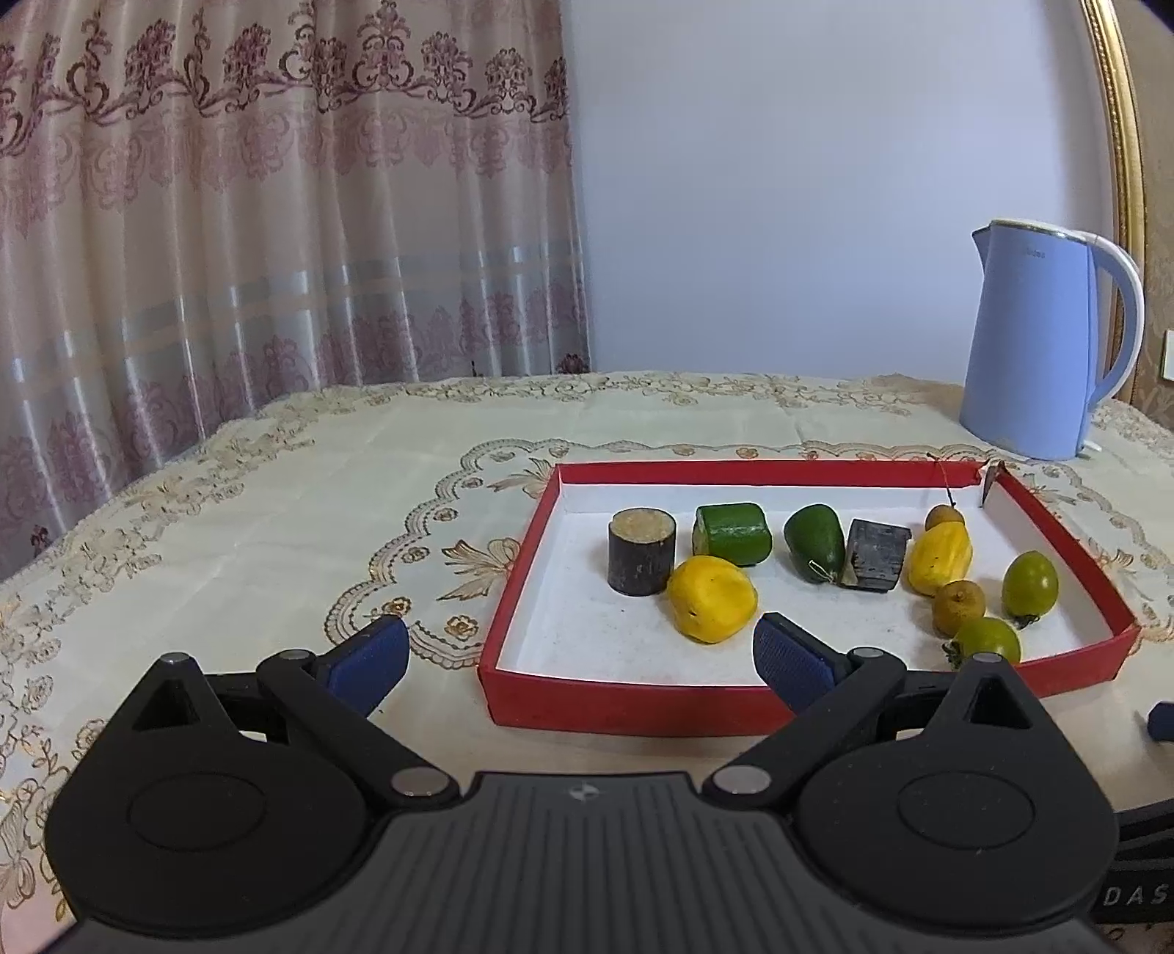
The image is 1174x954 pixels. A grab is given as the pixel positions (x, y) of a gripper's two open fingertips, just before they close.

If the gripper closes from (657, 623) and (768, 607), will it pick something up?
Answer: Yes

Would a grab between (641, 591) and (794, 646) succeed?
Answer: No

